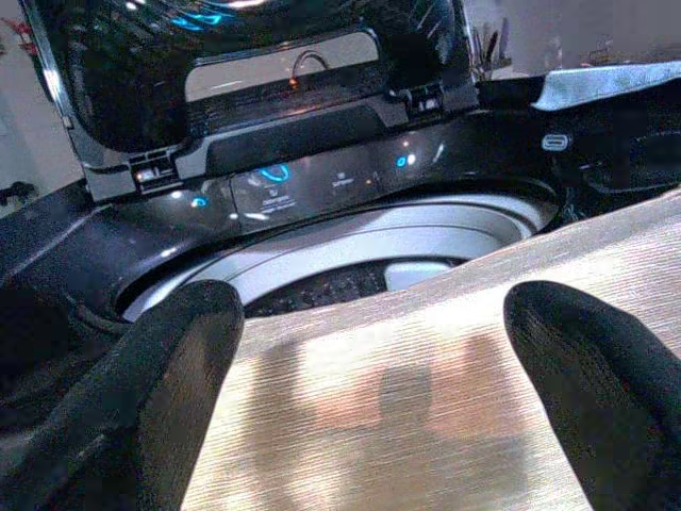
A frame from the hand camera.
Question: the depth at the spot at (x=89, y=53)? [cm]
Answer: 44.9 centimeters

Question: the spot at (x=376, y=147) vs the spot at (x=212, y=38), which is further away
Answer: the spot at (x=376, y=147)

Question: Is the spot at (x=322, y=233) more in the foreground than the spot at (x=642, y=242)? Answer yes or no.
Answer: no

Question: I need to know which is nearer the camera, the spot at (x=102, y=285) or the spot at (x=175, y=93).
Answer: the spot at (x=102, y=285)

Question: Distance from the spot at (x=212, y=38) to the spot at (x=175, y=93)? [cm]
Answer: 7.3 centimeters

